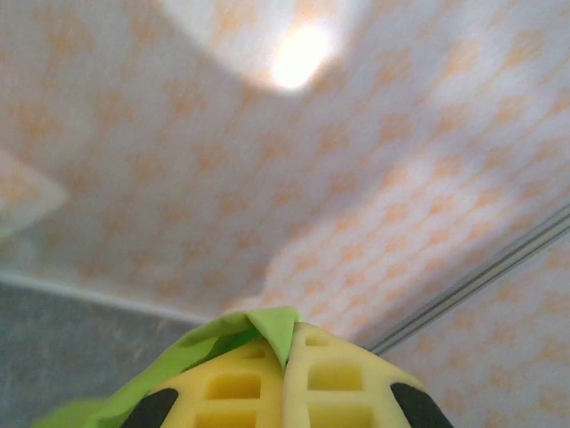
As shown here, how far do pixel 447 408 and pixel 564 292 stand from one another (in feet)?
1.191

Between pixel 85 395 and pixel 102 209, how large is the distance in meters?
0.279

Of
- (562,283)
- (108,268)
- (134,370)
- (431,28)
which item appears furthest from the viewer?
(562,283)

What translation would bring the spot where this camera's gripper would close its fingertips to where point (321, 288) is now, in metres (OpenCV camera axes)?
(0.092, 0.131, 0.695)

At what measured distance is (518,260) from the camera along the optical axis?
0.785 meters

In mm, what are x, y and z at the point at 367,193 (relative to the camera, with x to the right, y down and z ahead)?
(153, -37, 619)

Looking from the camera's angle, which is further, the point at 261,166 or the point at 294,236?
the point at 294,236

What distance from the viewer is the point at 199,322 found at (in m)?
0.731

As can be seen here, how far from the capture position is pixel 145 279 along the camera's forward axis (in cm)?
66.7

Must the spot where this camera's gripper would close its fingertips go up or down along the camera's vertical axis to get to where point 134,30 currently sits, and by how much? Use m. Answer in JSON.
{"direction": "up", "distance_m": 0.242}

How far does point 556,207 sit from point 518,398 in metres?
0.401

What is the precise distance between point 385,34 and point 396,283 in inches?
22.28

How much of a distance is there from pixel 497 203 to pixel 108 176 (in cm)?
71.1

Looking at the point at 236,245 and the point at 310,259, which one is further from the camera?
the point at 310,259

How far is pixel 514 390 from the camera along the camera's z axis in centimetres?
71.5

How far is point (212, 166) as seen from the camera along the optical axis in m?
0.528

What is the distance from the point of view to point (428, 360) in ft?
2.899

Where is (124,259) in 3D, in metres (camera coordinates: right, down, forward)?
(-0.279, 0.079, 0.622)

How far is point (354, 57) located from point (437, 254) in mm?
505

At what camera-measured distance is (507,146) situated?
0.600 metres

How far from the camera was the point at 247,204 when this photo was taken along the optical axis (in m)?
0.589

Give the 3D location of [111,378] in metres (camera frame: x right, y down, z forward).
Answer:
(-0.270, 0.261, 0.554)

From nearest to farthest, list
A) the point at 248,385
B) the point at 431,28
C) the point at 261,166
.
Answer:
the point at 248,385 < the point at 431,28 < the point at 261,166

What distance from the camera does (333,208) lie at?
62.8cm

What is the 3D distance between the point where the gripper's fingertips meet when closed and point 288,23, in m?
0.412

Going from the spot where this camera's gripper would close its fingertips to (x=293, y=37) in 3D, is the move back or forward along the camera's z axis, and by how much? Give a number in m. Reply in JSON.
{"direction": "forward", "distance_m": 0.330}

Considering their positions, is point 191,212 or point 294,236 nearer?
point 191,212
